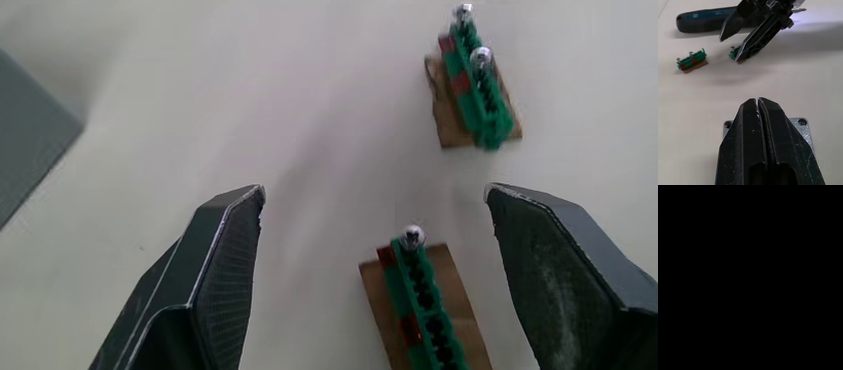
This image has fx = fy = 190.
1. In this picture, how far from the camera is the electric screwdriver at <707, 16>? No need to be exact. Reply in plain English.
Estimated at 34 centimeters.
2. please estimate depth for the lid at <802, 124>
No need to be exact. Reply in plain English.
Estimated at 18 centimeters.
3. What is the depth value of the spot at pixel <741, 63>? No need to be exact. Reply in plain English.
Close to 30 centimeters.
